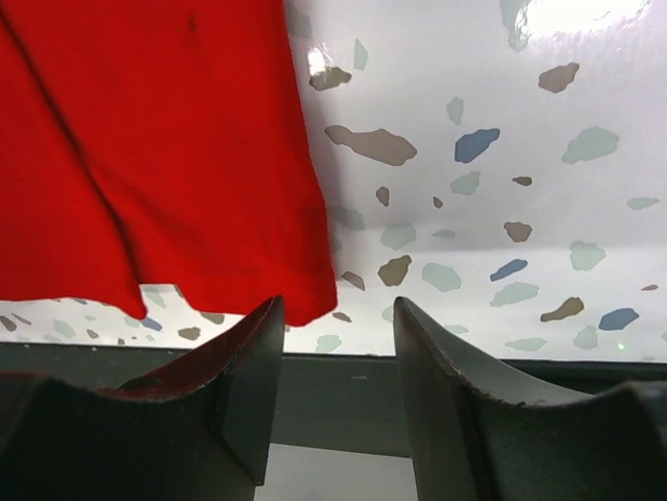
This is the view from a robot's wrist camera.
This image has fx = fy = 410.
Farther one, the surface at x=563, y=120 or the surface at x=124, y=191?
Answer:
That would be the surface at x=124, y=191.
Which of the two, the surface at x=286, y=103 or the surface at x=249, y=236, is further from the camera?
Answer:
The more distant is the surface at x=249, y=236.
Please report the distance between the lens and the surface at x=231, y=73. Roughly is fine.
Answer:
I'd say 130 mm.
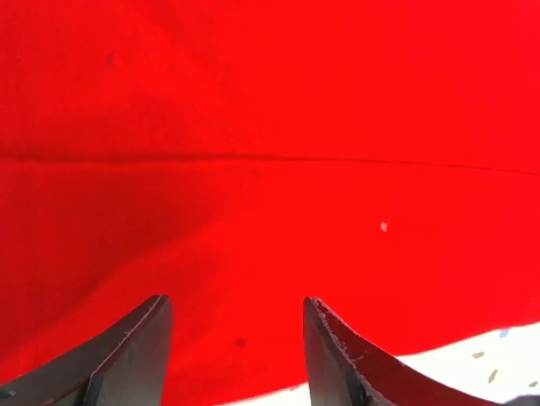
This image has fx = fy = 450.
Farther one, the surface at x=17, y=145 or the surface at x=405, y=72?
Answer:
That would be the surface at x=405, y=72.
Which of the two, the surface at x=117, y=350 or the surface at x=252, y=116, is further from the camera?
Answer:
The more distant is the surface at x=252, y=116.
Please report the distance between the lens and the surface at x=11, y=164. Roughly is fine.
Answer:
I'd say 151 mm.
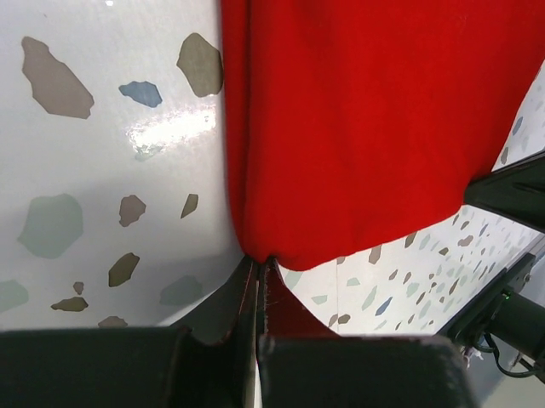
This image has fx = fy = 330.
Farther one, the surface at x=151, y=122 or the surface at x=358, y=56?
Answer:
That would be the surface at x=358, y=56.
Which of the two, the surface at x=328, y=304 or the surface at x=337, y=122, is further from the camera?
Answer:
The more distant is the surface at x=328, y=304.
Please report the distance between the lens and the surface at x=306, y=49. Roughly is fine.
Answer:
I'd say 119 mm.
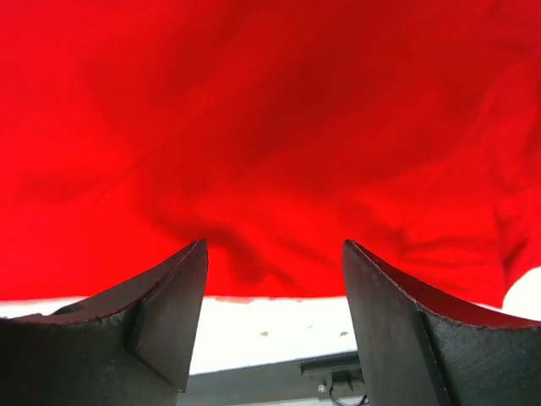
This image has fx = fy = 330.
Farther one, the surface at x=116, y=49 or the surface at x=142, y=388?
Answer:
That would be the surface at x=116, y=49.
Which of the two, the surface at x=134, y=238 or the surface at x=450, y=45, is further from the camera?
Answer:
The more distant is the surface at x=134, y=238.
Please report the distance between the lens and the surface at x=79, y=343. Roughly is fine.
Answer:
I'd say 54 mm.
